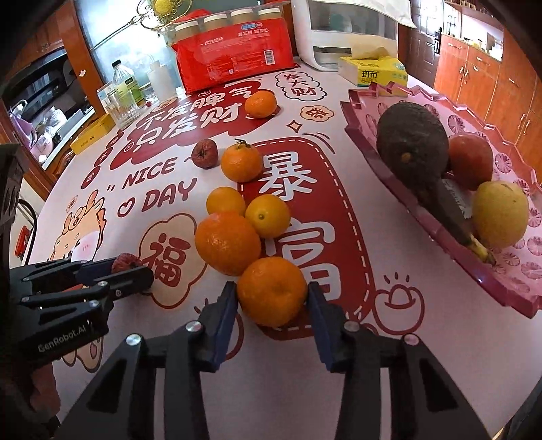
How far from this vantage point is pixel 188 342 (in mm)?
64

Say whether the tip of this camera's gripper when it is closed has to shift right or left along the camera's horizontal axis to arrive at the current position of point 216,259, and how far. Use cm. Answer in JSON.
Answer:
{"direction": "left", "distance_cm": 3.5}

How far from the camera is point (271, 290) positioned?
9.9cm

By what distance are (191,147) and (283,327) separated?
247 millimetres

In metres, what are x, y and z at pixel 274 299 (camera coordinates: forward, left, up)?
(0.098, -0.002, -0.033)

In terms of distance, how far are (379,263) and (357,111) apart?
0.395ft

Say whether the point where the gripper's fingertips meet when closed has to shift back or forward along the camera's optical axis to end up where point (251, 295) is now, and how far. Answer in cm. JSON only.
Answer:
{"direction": "back", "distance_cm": 2.8}

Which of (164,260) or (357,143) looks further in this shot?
(164,260)

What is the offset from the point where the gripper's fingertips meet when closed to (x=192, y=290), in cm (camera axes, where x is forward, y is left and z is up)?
(1.6, 6.1, -0.7)

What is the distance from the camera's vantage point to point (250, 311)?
104mm

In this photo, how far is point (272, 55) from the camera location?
36.6cm

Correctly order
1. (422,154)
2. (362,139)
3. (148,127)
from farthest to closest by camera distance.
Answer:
(148,127)
(362,139)
(422,154)

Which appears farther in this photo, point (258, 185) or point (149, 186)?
point (149, 186)

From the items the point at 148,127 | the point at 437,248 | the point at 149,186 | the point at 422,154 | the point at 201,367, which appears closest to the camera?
the point at 201,367

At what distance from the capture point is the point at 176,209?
19.2cm

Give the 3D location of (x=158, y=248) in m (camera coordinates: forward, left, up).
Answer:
(0.171, 0.105, -0.014)

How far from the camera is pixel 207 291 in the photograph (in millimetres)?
144

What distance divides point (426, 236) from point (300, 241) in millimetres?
111

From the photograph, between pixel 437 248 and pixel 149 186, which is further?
pixel 149 186

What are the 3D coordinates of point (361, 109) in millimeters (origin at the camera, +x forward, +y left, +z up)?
(145, -78, 108)

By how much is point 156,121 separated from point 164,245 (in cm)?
34.5

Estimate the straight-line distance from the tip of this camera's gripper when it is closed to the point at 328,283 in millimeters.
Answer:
39

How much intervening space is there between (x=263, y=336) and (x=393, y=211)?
0.478 feet

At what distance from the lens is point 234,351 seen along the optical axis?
0.392ft

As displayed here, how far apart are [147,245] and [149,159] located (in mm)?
164

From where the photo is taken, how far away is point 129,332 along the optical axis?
0.13 meters

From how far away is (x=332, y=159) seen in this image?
0.20m
